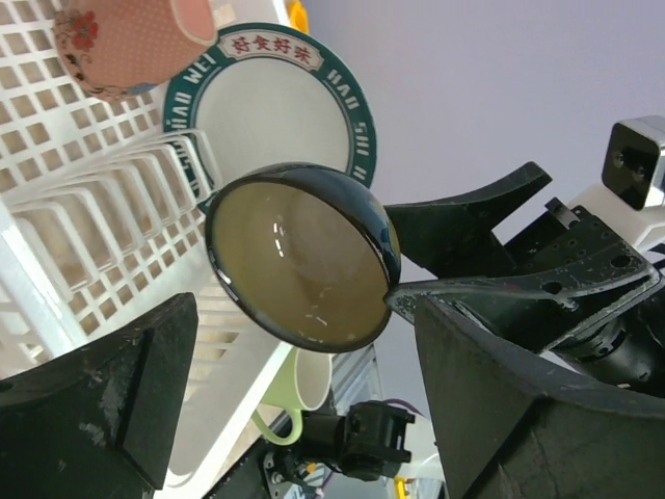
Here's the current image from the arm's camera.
In the camera's view, would moving the gripper a little to the left bring it sideways nearer to the pink mug?
yes

If the image were mistakenly rotated a full 360 degrees, which side of centre would the pink mug land on, left or right?
left

